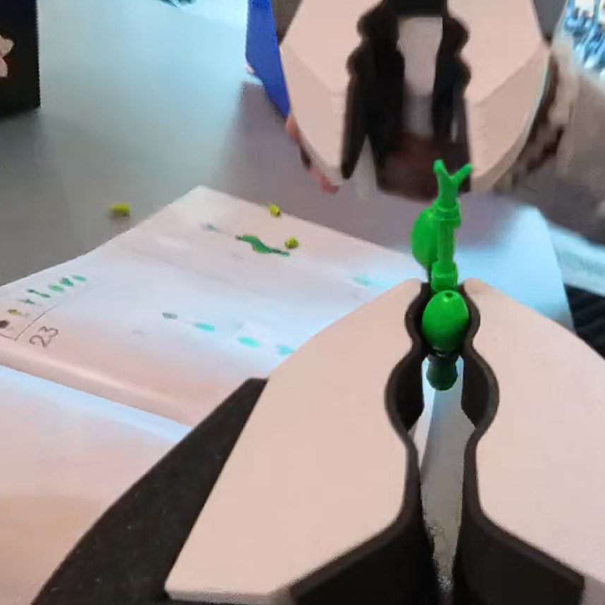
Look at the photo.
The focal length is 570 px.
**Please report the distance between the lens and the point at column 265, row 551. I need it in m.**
0.070 meters

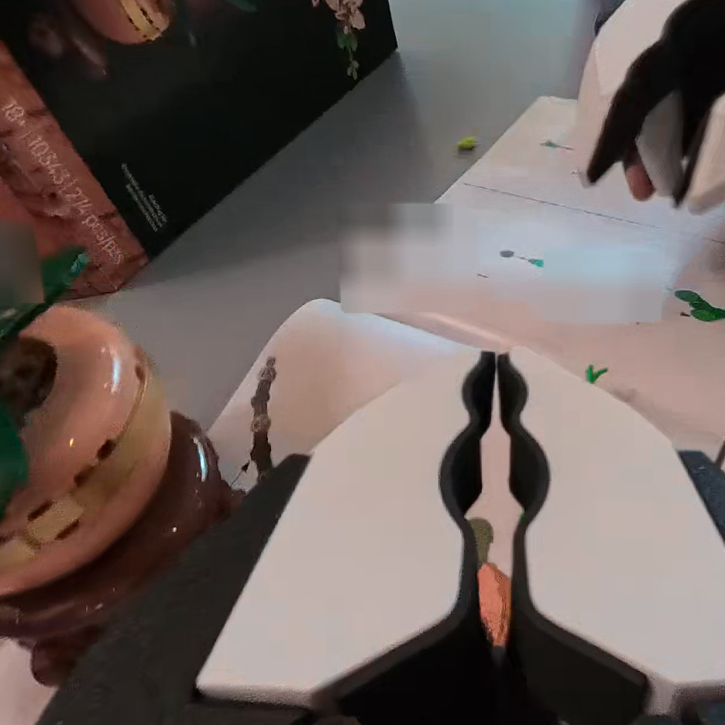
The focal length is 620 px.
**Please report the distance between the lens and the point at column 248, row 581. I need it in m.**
0.079 meters

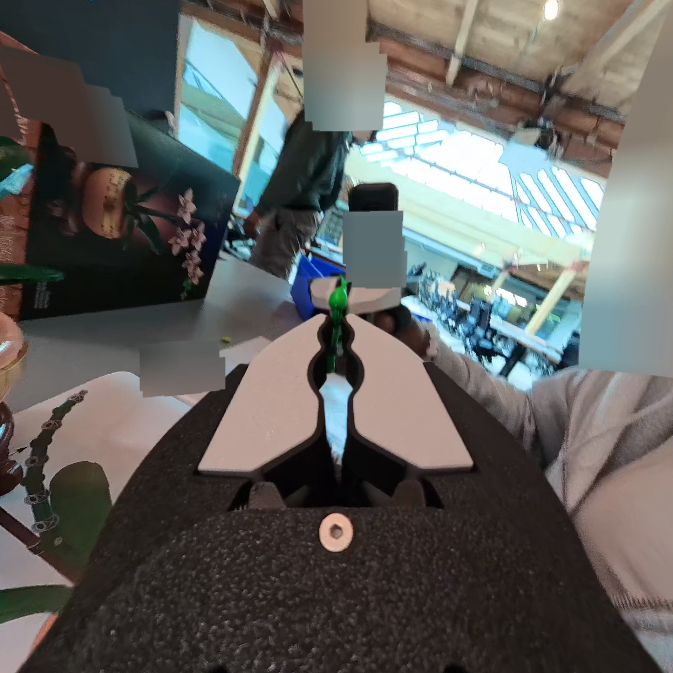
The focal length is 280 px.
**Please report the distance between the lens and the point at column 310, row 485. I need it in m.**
0.193 meters

